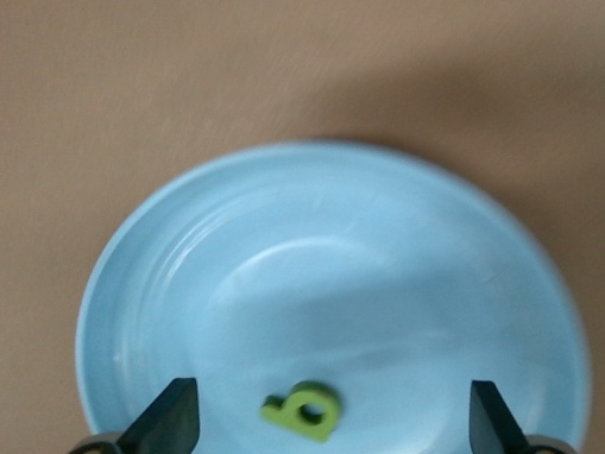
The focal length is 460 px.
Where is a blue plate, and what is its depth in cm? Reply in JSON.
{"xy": [350, 268], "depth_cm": 18.6}
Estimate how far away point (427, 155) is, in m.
0.176
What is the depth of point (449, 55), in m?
0.166
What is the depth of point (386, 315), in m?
0.190
